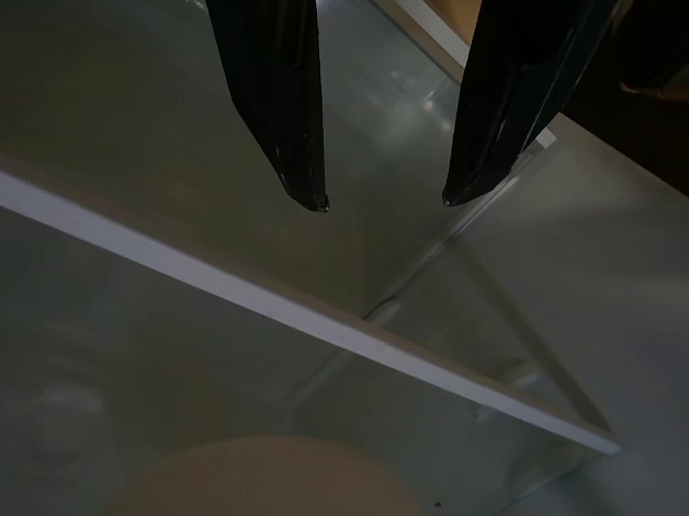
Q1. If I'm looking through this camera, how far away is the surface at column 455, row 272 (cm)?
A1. 39.9

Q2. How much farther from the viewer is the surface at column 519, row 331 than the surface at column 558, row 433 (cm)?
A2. 9.9

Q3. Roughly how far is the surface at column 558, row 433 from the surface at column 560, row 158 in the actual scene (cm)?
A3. 24.1

